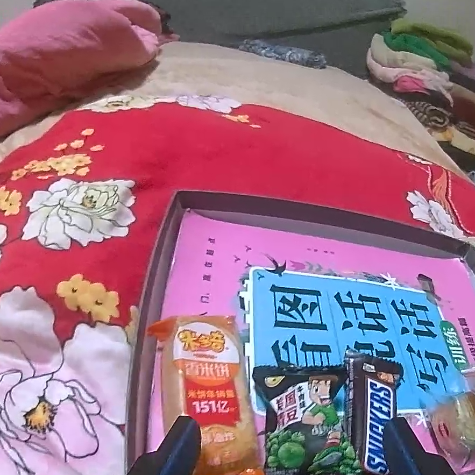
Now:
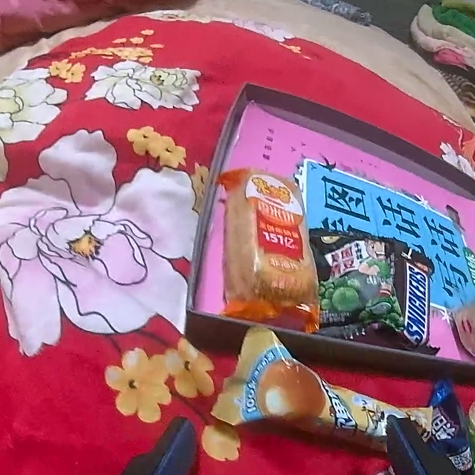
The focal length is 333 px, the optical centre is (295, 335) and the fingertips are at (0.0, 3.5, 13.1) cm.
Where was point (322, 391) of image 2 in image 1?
out of view
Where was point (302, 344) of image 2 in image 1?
out of view
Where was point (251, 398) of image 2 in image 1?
out of view
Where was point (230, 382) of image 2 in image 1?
out of view
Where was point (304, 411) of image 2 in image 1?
out of view
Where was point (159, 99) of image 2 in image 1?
[89, 231]
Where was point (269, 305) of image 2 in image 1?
out of view
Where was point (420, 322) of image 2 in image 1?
[384, 451]
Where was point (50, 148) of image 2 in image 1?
out of view
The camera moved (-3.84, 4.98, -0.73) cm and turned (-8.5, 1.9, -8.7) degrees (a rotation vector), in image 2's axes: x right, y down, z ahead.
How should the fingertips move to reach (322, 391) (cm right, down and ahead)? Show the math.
Match in image 1: out of view, so can't triangulate
Estimated depth ≈ 12.9 cm
Right of the camera = (x - centre x) · depth / focal length = (322 - 295) · 12.9 / 333 = 1.0 cm
Down from the camera = (y - centre y) · depth / focal length = (391 - 335) · 12.9 / 333 = 2.2 cm
Offset = (right, down, depth) - fingertips = (1.0, 2.2, 12.9) - (0.0, 3.5, 13.1) = (1.0, -1.3, -0.2) cm
Is that point where the fingertips would close? maybe
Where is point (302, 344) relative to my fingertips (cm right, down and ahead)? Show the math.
Match in image 1: out of view, so can't triangulate
Estimated depth ≈ 14.0 cm
Right of the camera = (x - centre x) · depth / focal length = (302 - 295) · 14.0 / 333 = 0.3 cm
Down from the camera = (y - centre y) · depth / focal length = (344 - 335) · 14.0 / 333 = 0.4 cm
Offset = (right, down, depth) - fingertips = (0.3, 0.4, 14.0) - (0.0, 3.5, 13.1) = (0.3, -3.1, 0.9) cm
Is that point where the fingertips would close? no
